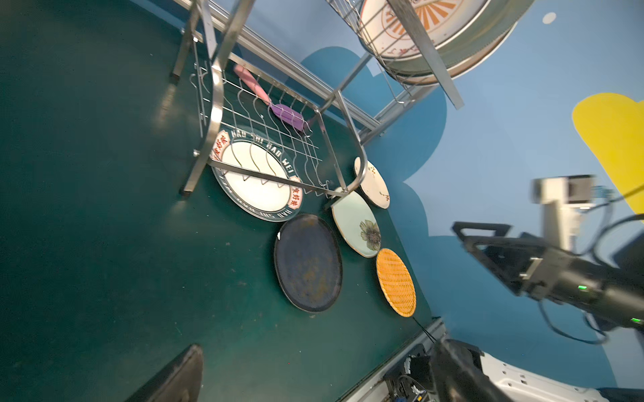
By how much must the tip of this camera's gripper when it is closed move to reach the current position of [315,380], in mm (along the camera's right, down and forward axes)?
(-1, 181, 263)

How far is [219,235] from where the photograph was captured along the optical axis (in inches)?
13.52

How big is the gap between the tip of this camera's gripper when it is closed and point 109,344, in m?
0.250

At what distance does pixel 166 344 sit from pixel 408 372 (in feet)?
1.421

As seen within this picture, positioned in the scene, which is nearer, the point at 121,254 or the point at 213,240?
the point at 121,254

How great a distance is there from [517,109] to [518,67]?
11.1 cm

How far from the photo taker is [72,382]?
0.199 metres

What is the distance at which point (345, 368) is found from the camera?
0.407 metres

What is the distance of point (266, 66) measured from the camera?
0.570 m

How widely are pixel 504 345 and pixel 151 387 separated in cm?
91.4

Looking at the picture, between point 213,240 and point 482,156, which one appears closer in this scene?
point 213,240

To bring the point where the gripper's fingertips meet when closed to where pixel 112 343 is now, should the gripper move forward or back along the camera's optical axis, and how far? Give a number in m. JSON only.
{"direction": "forward", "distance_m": 0.131}

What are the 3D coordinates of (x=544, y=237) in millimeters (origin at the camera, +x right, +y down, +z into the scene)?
(295, 16, 291)

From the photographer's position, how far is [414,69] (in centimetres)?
32.5

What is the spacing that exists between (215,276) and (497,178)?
80.4cm

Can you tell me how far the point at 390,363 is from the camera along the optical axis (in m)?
0.488

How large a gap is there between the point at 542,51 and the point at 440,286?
0.693 m

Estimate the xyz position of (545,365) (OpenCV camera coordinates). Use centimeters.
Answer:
(62.9, 36.2, 61.6)

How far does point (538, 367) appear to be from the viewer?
2.052 ft

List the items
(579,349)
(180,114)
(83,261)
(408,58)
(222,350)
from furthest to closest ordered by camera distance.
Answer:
(579,349), (180,114), (408,58), (222,350), (83,261)

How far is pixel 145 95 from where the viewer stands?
13.99 inches

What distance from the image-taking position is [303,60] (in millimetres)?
615

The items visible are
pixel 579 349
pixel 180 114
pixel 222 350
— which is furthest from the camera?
pixel 579 349

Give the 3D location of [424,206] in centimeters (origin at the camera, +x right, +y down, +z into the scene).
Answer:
(39.3, -5.6, 82.1)

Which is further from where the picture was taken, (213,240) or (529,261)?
(213,240)

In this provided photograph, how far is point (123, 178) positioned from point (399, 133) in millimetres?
866

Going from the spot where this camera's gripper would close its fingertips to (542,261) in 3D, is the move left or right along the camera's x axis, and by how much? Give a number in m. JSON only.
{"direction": "right", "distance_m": 0.255}
